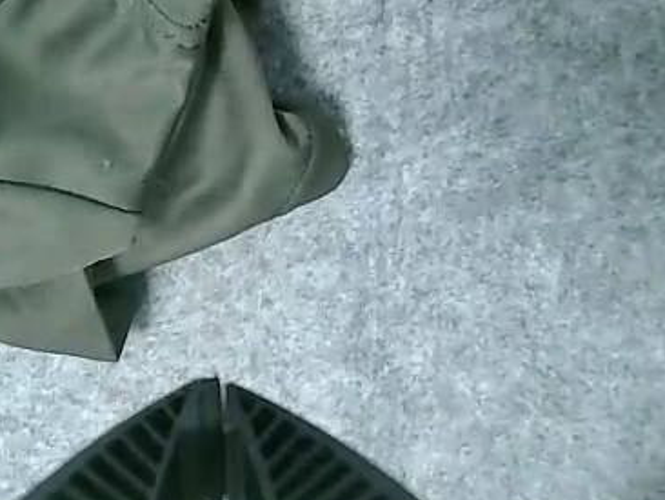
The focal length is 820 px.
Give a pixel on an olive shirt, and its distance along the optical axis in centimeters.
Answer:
(39, 117), 20.2 centimeters

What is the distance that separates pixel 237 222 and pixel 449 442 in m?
0.090

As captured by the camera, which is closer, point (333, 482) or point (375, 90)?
point (333, 482)

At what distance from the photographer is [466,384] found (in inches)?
9.54

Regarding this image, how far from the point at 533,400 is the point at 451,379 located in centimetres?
2.3

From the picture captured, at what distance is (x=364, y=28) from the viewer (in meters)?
0.236

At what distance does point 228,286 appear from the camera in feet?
0.823

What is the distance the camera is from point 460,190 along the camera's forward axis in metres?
0.237

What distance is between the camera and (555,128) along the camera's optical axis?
23.1 cm

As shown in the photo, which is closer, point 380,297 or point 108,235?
point 108,235

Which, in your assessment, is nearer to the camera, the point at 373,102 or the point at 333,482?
the point at 333,482

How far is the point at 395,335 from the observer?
0.245m

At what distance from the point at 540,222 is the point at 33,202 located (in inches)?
5.41

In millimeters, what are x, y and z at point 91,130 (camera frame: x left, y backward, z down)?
(61, -205, -31)

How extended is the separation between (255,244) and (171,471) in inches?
5.61

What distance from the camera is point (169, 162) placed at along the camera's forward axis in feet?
0.713

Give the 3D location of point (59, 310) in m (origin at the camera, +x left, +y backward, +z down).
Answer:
(0.076, -0.224, 0.017)

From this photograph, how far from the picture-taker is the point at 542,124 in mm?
232
